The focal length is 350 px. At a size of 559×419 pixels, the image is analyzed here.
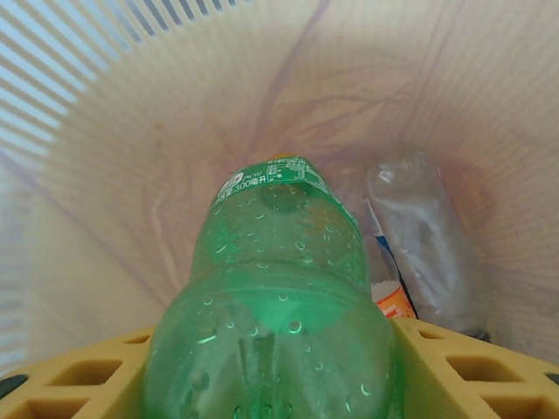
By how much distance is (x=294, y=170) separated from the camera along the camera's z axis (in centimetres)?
11.6

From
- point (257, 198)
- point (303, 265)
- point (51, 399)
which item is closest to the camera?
point (51, 399)

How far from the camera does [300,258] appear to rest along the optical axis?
0.083 metres

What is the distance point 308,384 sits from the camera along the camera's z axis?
0.062 m

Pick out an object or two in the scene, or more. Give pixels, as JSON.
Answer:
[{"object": "bin", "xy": [96, 201]}]

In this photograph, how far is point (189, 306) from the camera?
0.239 ft

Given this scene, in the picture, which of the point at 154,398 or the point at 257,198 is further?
the point at 257,198

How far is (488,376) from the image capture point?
69 mm

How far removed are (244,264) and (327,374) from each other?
0.028 m

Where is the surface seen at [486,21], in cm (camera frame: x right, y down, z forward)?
(7.9, -7.0, 12.7)

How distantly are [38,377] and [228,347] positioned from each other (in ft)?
0.118

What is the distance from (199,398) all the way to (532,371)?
0.061 metres

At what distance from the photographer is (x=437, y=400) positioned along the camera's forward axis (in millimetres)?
61

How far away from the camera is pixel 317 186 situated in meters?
0.114

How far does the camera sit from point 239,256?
0.282ft

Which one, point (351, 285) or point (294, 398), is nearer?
point (294, 398)

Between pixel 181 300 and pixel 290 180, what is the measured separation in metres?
0.053

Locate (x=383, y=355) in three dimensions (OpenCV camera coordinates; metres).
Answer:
(0.022, 0.030, 0.069)
